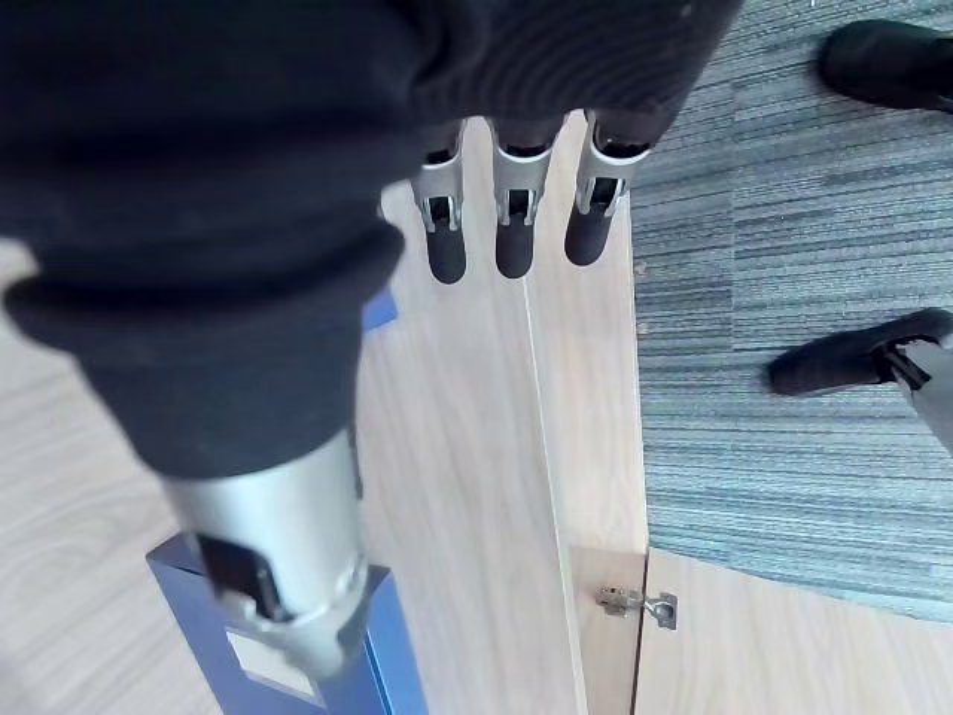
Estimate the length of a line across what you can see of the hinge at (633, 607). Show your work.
Real size ≈ 9.7 cm
Opposite edges: (599, 604), (676, 612)
Apparent size = sqrt((676 - 599)^2 + (612 - 604)^2) = 77 px
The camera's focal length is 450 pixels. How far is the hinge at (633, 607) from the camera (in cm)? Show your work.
Distance from the camera = focal length * real size / apparent size = 450 * 9.7 / 77 = 56.7 cm
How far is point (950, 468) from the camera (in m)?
0.552
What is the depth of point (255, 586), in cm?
6.3
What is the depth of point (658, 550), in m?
0.693
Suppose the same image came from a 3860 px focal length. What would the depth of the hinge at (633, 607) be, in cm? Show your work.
Distance from the camera = focal length * real size / apparent size = 3860 * 9.7 / 77 = 486.3 cm
